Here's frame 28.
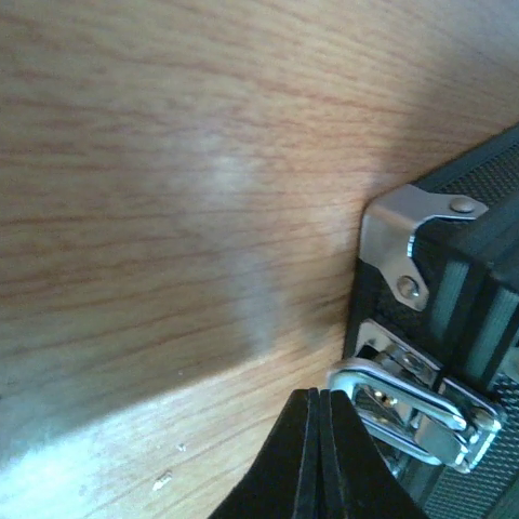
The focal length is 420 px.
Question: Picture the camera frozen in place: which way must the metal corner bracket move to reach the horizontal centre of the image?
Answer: left

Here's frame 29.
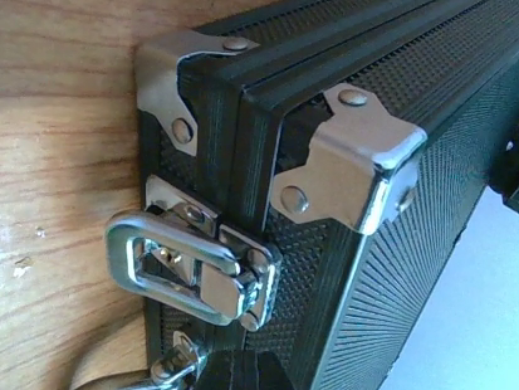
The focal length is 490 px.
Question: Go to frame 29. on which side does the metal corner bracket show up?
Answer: right

